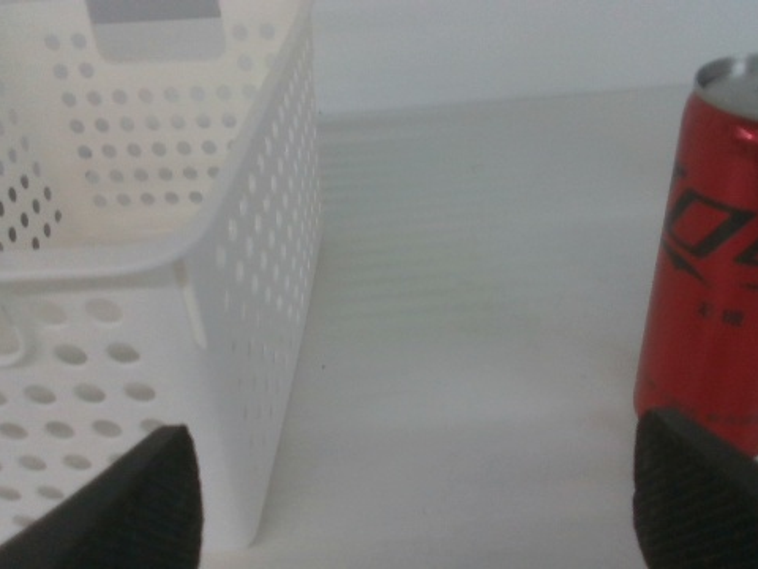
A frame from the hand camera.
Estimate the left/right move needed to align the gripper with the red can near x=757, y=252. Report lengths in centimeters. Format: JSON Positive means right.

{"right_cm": 10.4}

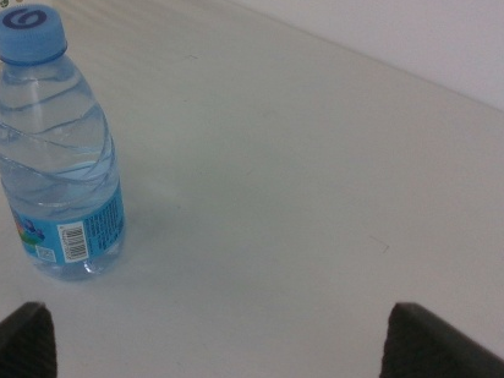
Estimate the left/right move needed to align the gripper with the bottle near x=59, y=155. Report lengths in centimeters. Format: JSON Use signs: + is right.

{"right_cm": -7.4}

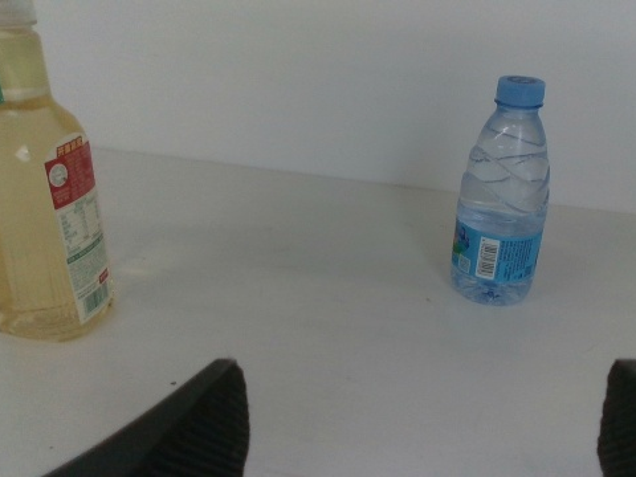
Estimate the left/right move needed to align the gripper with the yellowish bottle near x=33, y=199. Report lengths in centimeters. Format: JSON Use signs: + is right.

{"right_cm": -20.9}

